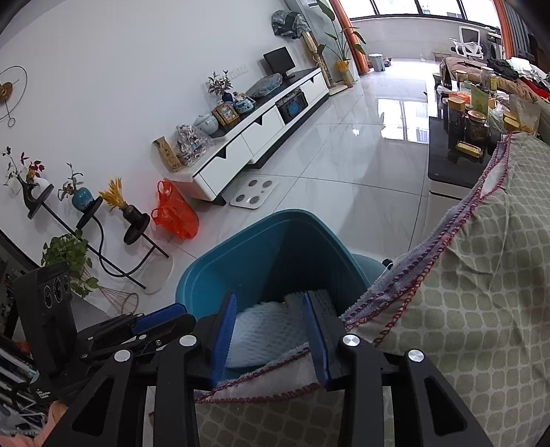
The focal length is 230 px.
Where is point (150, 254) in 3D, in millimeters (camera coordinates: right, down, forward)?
(-897, 208, 1425)

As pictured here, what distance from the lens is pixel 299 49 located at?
2.226 meters

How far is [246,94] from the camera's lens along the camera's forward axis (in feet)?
6.093

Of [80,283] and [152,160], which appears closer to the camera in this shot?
[80,283]

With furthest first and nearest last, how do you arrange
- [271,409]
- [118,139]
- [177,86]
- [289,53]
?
[289,53]
[177,86]
[118,139]
[271,409]

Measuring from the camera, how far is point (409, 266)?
0.111 meters

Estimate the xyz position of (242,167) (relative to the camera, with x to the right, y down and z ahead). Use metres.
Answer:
(-0.259, -0.458, 1.784)

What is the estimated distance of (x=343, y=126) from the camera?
1.734 meters

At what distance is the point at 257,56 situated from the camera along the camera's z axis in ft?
6.137

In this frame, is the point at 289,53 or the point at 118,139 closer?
the point at 118,139

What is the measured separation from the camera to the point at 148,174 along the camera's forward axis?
1.376 metres

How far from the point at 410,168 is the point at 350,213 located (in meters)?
0.520

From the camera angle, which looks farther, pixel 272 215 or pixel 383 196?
pixel 383 196

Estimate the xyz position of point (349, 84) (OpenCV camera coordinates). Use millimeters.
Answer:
(981, -1834, 2399)

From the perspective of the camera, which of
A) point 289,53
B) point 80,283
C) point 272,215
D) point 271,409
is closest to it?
point 271,409

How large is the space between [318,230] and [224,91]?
1.866 m

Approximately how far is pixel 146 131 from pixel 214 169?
599 mm

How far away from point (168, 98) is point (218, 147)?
59.2 centimetres

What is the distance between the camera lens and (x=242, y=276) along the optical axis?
12.61 inches

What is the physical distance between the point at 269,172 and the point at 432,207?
1235mm

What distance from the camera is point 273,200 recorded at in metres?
1.409

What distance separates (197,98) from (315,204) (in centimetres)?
128.0

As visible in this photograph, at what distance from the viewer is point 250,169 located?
1785mm
